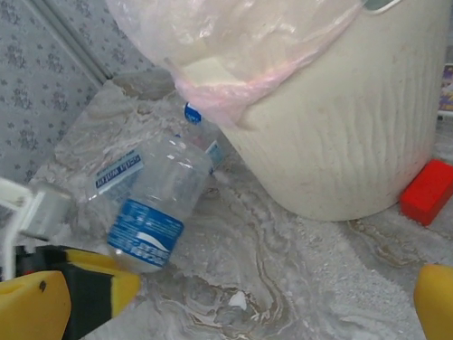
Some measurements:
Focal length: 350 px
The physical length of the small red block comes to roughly 2.6 inches.
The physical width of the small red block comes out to 1.4 inches.
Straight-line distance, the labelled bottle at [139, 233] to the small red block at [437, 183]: 11.5 inches.
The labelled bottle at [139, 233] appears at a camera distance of 12.6 inches.
